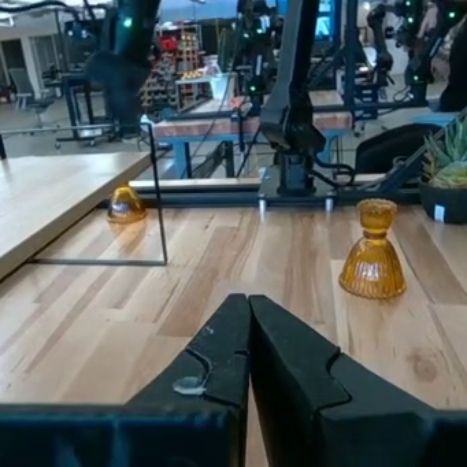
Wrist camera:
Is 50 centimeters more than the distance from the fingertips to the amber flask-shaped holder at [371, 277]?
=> Yes
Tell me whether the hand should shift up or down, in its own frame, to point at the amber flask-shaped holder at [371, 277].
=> Down
